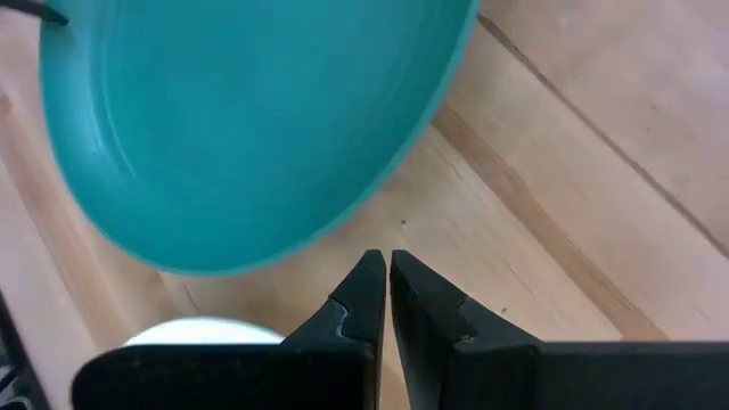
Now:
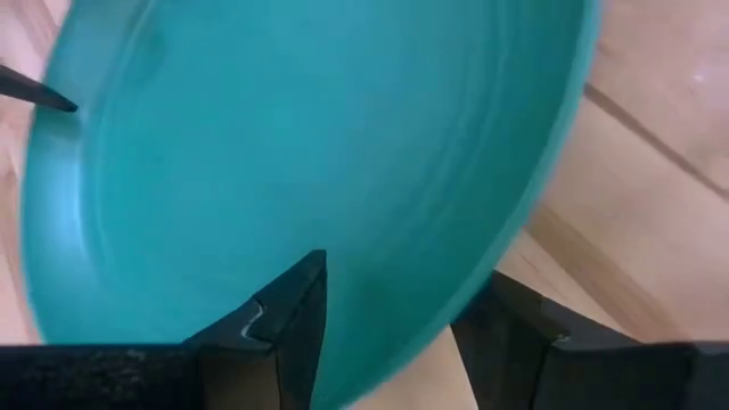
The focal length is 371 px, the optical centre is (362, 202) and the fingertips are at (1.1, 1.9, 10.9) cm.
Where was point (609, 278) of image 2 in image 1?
[496, 167]
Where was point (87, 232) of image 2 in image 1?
[106, 141]
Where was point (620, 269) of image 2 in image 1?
[502, 160]
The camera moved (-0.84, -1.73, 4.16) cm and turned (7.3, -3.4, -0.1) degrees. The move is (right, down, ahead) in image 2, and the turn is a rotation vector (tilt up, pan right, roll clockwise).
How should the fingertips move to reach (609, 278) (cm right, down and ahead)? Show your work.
In image 1: (496, 167)
Lens distortion: small
Without the rotation = (496, 167) rotated by (-7.3, 3.4, 0.1) degrees = (521, 214)
Parallax in x = 521 − 609 = -88 px
Pixels from centre = 521 − 362 = 159 px
Depth = (focal length × move right − pixels from centre × move ahead) ÷ parallax = (371 × (-0.84) − 159 × 4.16) ÷ (-88) = (-311.64 − 661.44) ÷ (-88) = -973.08 ÷ (-88) = 11.1 cm
Right of the camera = (x − centre x) × depth ÷ focal length = (609 − 362) × 11.1 ÷ 371 = 7.4 cm
Down from the camera = (y − centre y) × depth ÷ focal length = (278 − 202) × 11.1 ÷ 371 = 2.3 cm
From the fingertips = (right, down, depth) − fingertips = (7.4, 2.3, 11.1) − (1.1, 1.9, 10.9) = (6.3, 0.4, 0.2) cm
Would closing now pinch that exact spot? no
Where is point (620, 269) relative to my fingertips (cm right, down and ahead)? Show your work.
In image 1: (502, 160)
Lens distortion: small
Without the rotation = (502, 160) rotated by (-7.3, 3.4, 0.1) degrees = (527, 207)
Parallax in x = 527 − 620 = -93 px
Pixels from centre = 527 − 362 = 165 px
Depth = (focal length × move right − pixels from centre × move ahead) ÷ parallax = (371 × (-0.84) − 165 × 4.16) ÷ (-93) = (-311.64 − 686.4) ÷ (-93) = -998.04 ÷ (-93) = 10.7 cm
Right of the camera = (x − centre x) × depth ÷ focal length = (620 − 362) × 10.7 ÷ 371 = 7.4 cm
Down from the camera = (y − centre y) × depth ÷ focal length = (269 − 202) × 10.7 ÷ 371 = 1.9 cm
From the fingertips = (right, down, depth) − fingertips = (7.4, 1.9, 10.7) − (1.1, 1.9, 10.9) = (6.3, 0.0, -0.2) cm
Would closing now pinch that exact spot? no
